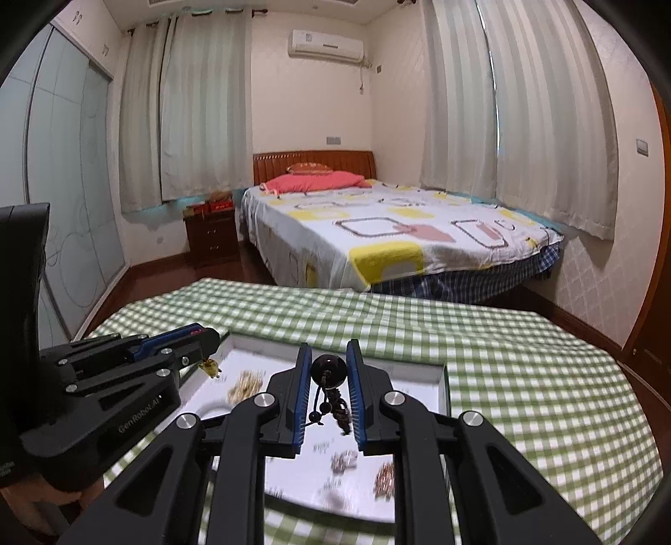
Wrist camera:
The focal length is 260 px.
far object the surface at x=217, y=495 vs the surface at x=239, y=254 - the surface at x=239, y=254
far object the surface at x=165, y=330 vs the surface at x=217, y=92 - the surface at x=217, y=92
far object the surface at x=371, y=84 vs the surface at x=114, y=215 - the surface at x=371, y=84
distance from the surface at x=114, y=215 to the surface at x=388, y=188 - 259 cm
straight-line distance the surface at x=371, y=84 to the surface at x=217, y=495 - 332 cm
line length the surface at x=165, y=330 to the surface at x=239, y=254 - 185 cm
